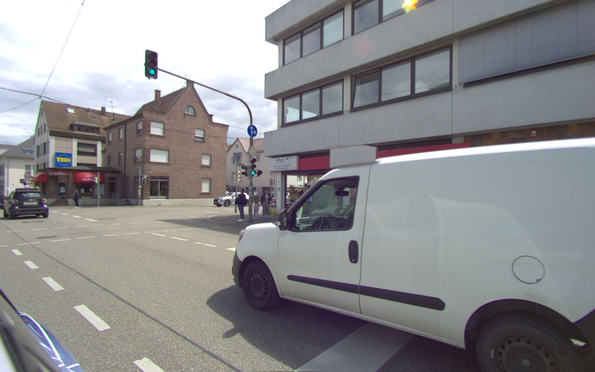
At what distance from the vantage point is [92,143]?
48849mm

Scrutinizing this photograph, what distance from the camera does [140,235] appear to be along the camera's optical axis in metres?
10.6

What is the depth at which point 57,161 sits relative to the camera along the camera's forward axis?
45348 millimetres

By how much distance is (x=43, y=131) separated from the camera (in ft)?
159

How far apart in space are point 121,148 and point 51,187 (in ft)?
26.7

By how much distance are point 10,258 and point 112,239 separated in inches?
106

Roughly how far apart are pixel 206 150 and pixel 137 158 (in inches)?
304

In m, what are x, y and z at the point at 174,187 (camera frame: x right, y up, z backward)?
(-13.51, -0.22, -35.44)

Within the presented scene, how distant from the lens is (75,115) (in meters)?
51.0

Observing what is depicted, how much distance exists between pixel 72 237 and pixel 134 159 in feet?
89.2

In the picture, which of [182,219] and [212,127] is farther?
[212,127]

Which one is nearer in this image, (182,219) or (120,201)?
(182,219)

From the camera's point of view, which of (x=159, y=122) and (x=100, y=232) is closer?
(x=100, y=232)

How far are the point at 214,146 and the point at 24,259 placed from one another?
33.3 metres

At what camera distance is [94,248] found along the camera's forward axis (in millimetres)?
7968

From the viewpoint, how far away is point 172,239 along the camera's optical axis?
9.89m

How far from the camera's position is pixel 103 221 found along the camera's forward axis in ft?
53.2

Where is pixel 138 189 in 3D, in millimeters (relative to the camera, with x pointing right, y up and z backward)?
(-16998, -513, -34076)

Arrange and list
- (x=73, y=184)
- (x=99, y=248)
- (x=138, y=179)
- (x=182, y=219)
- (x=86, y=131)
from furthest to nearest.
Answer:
(x=86, y=131), (x=138, y=179), (x=73, y=184), (x=182, y=219), (x=99, y=248)

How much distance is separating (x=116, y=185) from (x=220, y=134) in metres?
13.8

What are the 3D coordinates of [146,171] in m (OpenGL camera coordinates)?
(-15.68, 1.43, -33.08)

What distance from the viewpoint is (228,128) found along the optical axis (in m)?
40.9

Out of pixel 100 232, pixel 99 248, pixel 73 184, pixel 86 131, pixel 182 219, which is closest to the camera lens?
pixel 99 248
